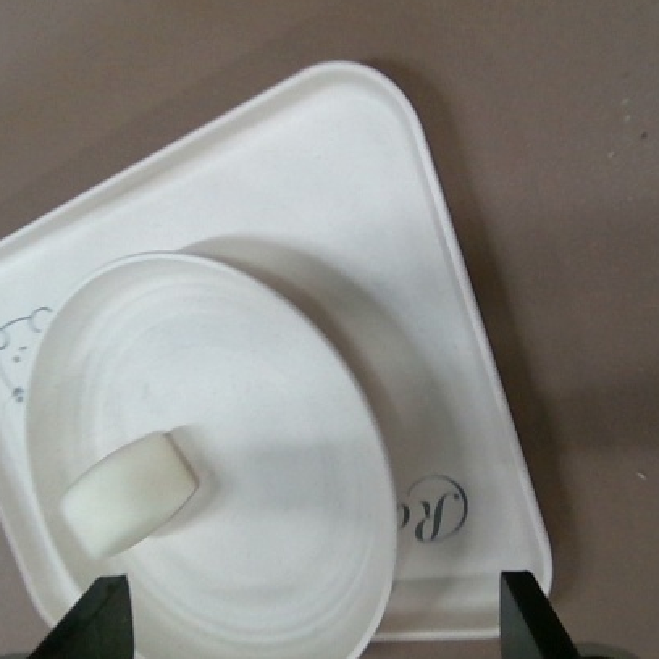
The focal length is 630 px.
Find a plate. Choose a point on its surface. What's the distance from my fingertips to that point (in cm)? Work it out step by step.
Where the fingertips would meet: pixel (316, 583), depth ≈ 16.4 cm
Plate: pixel (262, 587), depth ≈ 29.5 cm
Forward = object depth - fingertip depth = 29.5 - 16.4 = 13.1 cm
Right of the fingertips ≈ -3.4 cm
Down from the fingertips ≈ 5.0 cm
Distance = sqrt(forward^2 + right^2 + down^2) = sqrt(13.1^2 + (-3.4)^2 + 5.0^2) = 14.4 cm
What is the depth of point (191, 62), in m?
0.251
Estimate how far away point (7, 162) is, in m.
0.309
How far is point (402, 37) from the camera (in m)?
0.213
